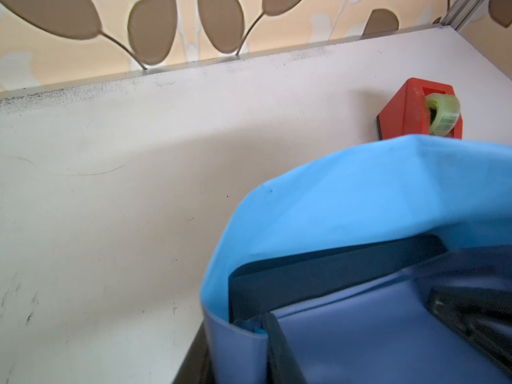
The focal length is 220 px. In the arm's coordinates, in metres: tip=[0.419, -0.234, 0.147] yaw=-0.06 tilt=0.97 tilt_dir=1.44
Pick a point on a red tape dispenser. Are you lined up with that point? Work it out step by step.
Red tape dispenser: pixel (419, 111)
Where the gripper would land if lowered straight down: (223, 330)
Error right in the image: about 0.223 m
Error up in the image: about 0.209 m
Image right, in the arm's axes = (cos(yaw), sin(yaw)) = (cos(-0.06), sin(-0.06)) = (0.998, -0.060)
Image up, in the arm's axes = (-sin(yaw), cos(yaw)) = (0.060, 0.998)
Move = error right * image right + error up * image up = 0.223 * (0.998, -0.060) + 0.209 * (0.060, 0.998) = (0.235, 0.195) m
Goal = tip + move = (0.419, -0.234) + (0.235, 0.195) = (0.654, -0.039) m
Length of the move = sqrt(0.235^2 + 0.195^2) = 0.305 m
Lined up (within 0.02 m)? 0.305 >= 0.02, so no
